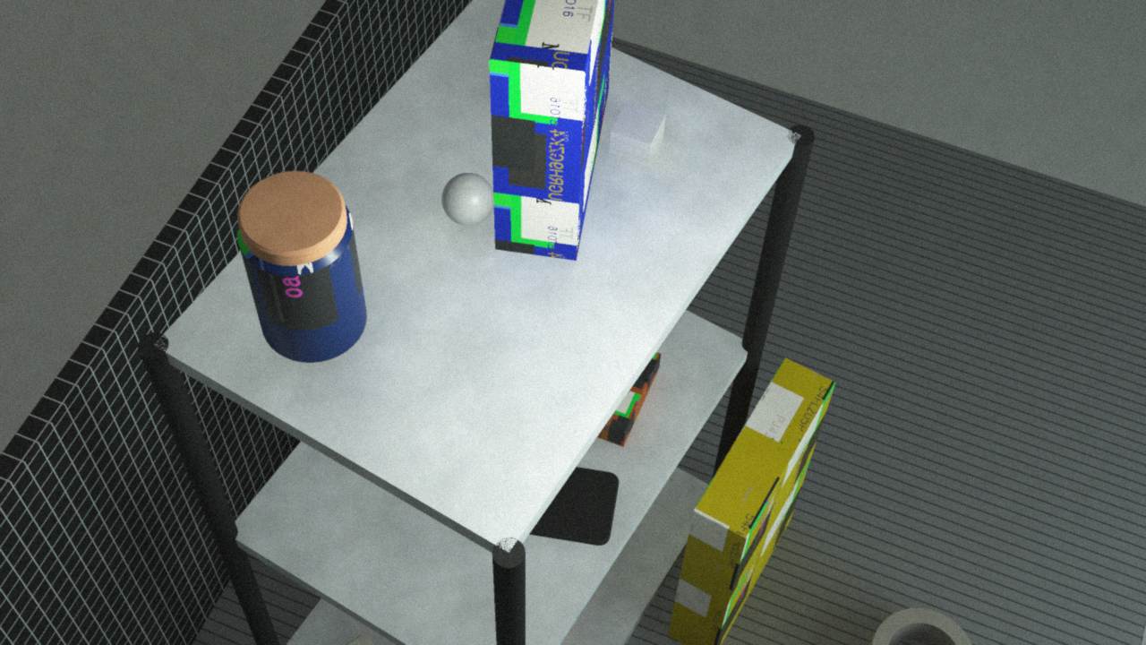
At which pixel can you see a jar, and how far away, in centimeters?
[302,266], 97.2 centimeters

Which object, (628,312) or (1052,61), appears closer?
(628,312)

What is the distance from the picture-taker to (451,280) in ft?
3.642

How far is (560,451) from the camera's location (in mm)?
1033

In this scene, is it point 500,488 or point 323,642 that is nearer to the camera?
point 500,488

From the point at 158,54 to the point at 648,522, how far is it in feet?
6.805

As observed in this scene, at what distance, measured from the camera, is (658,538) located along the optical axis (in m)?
1.673

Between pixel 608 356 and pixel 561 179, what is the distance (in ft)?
0.433

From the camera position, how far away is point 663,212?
3.773 ft

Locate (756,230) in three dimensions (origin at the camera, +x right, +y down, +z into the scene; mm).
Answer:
(235, -118, 1934)

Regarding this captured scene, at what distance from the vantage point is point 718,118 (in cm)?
120.4

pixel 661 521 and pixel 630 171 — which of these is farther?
pixel 661 521

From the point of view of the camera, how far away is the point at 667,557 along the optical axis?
166.1 cm

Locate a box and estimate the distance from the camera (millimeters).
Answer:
[748, 504], 1381 millimeters

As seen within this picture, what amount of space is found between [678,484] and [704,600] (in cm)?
22.2

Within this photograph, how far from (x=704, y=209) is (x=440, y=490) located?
1.012 ft

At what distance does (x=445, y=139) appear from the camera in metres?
1.185

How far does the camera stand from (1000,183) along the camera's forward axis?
1988 mm

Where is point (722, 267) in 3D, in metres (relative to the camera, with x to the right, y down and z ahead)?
(0.188, -0.070, 1.901)
